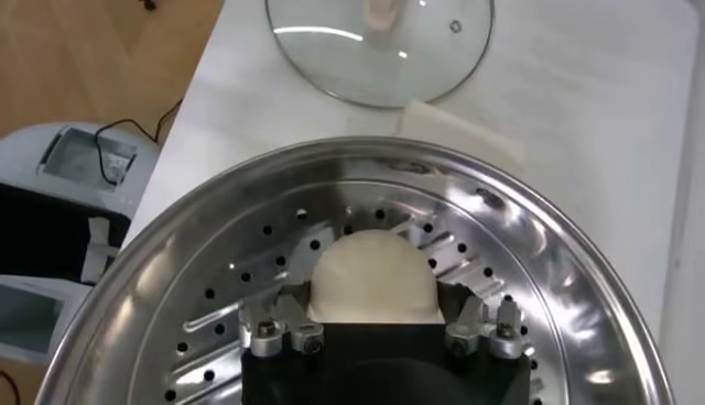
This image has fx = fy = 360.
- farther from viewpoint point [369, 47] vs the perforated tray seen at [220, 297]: point [369, 47]
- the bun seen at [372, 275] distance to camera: 22.8 cm
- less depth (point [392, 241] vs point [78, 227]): point [392, 241]
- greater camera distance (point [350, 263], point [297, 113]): point [297, 113]
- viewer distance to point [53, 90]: 114.0 cm
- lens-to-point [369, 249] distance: 23.3 cm
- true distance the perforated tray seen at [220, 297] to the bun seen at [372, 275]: 10.3 cm
